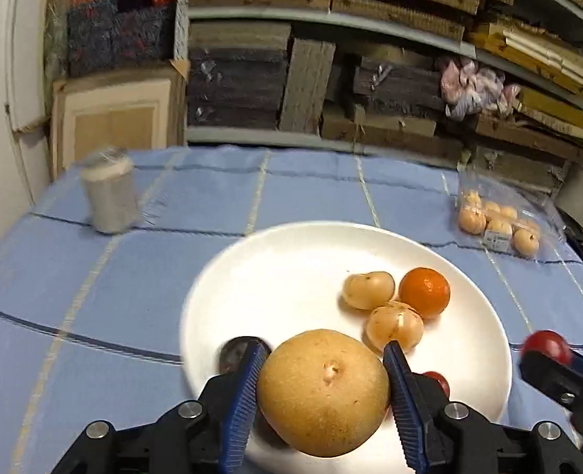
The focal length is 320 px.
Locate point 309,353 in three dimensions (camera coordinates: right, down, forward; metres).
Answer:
(0.005, 0.037, 0.097)

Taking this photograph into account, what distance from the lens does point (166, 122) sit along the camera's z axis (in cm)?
112.6

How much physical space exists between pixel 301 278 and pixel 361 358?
202mm

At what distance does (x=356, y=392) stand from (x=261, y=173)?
0.43 metres

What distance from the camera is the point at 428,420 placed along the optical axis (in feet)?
0.21

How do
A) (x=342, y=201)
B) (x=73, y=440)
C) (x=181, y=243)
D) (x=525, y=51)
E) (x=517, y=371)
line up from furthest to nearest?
(x=525, y=51)
(x=342, y=201)
(x=181, y=243)
(x=517, y=371)
(x=73, y=440)

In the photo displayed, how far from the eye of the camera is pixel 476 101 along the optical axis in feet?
3.37

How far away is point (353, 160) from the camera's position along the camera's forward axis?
1.835ft

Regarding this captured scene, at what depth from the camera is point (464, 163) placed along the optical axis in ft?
4.10

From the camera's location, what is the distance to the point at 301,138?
1286mm

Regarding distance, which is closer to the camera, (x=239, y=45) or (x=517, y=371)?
(x=517, y=371)

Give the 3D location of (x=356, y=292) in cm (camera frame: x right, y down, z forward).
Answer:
(5.2, 4.4, 25.2)

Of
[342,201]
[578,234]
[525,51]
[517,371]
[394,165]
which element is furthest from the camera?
[578,234]

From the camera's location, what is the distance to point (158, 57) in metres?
1.12

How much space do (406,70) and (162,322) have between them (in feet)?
4.13

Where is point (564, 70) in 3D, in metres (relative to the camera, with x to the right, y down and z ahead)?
(1.180, -0.798, 0.912)

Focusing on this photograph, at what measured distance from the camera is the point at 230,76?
115.4 centimetres

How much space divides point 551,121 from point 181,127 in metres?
1.57

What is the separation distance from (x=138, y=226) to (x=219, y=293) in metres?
0.18

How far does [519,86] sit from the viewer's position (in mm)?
1028

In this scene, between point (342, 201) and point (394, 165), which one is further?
point (394, 165)

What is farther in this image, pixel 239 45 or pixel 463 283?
pixel 239 45

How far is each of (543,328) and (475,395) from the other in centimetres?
16.6
